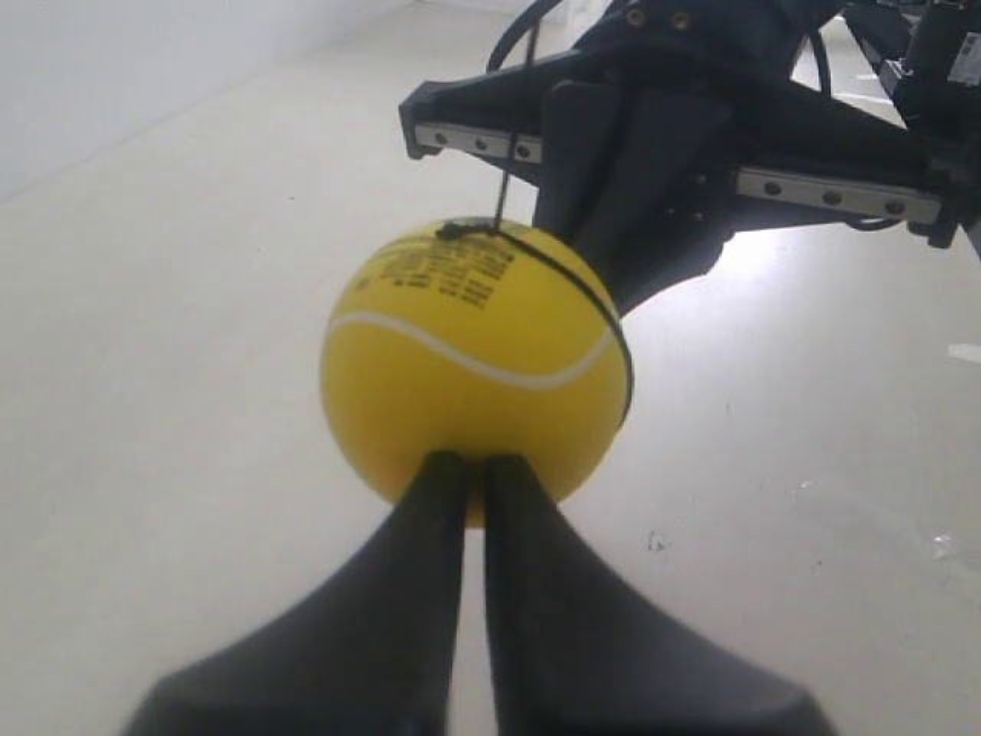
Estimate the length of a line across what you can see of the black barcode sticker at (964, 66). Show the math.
Actual size ≈ 5.3 cm
Opposite edges: (964, 39), (964, 85)
Apparent size = 85 − 39 = 46 px
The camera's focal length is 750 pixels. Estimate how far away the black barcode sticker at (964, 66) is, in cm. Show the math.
Distance from the camera = focal length × actual size ÷ apparent size = 750 × 5.3 ÷ 46 = 86.4 cm
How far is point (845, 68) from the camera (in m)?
1.035
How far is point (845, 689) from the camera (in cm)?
28.2
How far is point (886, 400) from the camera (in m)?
0.426
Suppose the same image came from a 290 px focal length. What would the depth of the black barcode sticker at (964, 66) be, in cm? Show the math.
Distance from the camera = focal length × actual size ÷ apparent size = 290 × 5.3 ÷ 46 = 33.4 cm
